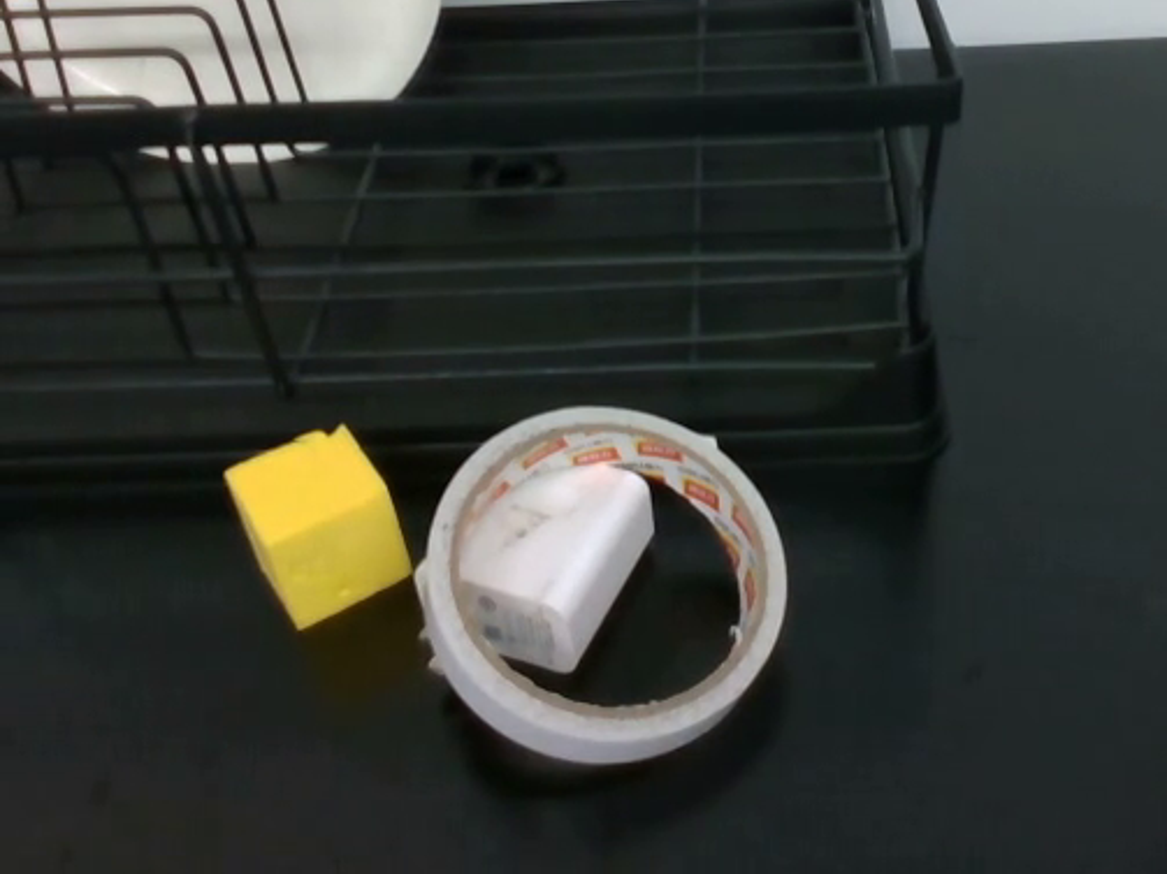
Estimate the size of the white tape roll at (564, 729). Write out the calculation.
Actual size ≈ 9.4 cm
Edge pixels: (431, 529), (773, 643)
Size in the image = √((773 - 431)² + (643 - 529)²) = 360 px
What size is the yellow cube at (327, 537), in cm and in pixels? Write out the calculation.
Actual size ≈ 4.9 cm
Edge pixels: (285, 445), (357, 601)
Size in the image = √((357 - 285)² + (601 - 445)²) = 172 px
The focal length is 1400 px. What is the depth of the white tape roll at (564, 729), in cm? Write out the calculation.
Distance = focal length × actual size / size in the image = 1400 × 9.4 / 360 = 36.6 cm
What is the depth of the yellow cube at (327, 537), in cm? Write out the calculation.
Distance = focal length × actual size / size in the image = 1400 × 4.9 / 172 = 39.9 cm
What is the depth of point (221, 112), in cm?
35.7
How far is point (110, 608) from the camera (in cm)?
39.7
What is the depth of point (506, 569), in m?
0.38
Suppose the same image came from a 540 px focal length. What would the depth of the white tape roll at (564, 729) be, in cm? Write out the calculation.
Distance = focal length × actual size / size in the image = 540 × 9.4 / 360 = 14.1 cm
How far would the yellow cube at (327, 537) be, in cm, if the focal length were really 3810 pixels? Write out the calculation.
Distance = focal length × actual size / size in the image = 3810 × 4.9 / 172 = 108.5 cm
